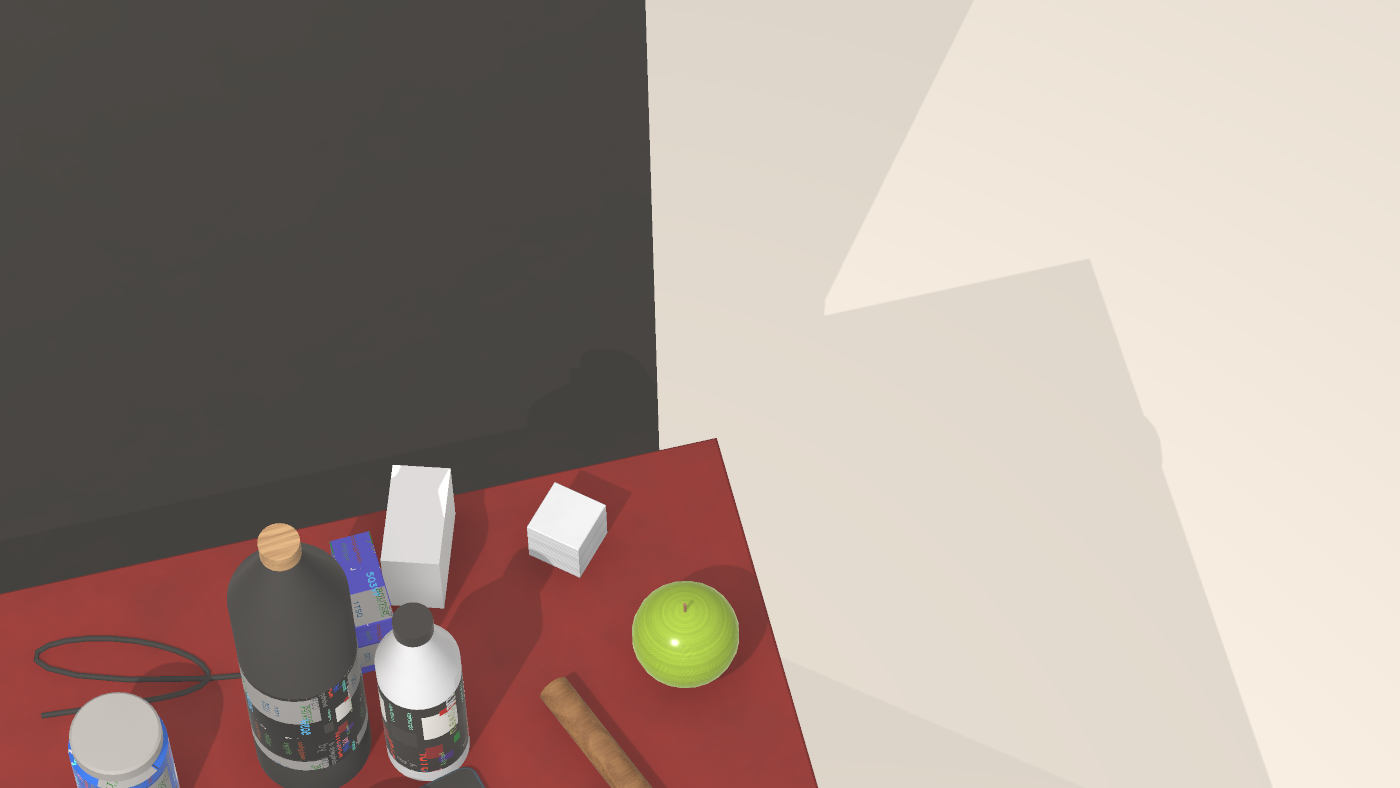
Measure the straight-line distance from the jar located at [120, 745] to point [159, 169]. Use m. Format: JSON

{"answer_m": 0.50}

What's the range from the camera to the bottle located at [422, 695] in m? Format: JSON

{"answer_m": 3.41}

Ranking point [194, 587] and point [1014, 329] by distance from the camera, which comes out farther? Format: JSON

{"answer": "point [1014, 329]"}

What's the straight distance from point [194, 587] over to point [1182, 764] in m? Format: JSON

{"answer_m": 1.18}

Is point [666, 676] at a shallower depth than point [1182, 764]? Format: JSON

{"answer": true}

